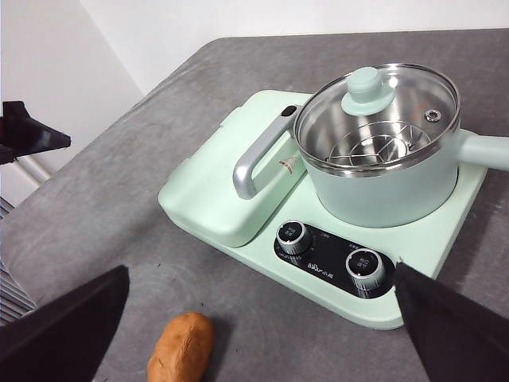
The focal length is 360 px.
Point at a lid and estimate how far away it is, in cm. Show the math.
Location: (380, 118)
Endpoints: (363, 68), (392, 169)
Size in the image = sqrt((392 - 363)^2 + (169 - 68)^2) = 105 px
Actual size ≈ 9.8 cm
Depth = focal length * actual size / size in the image = 360 * 9.8 / 105 = 33.6 cm
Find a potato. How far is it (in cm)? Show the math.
Location: (179, 360)
Endpoints: (154, 346), (211, 346)
Size in the image = 211 - 154 = 57 px
Actual size ≈ 6.0 cm
Depth = focal length * actual size / size in the image = 360 * 6.0 / 57 = 37.9 cm
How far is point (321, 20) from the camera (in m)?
0.815
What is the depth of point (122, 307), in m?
0.121
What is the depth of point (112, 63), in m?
1.554
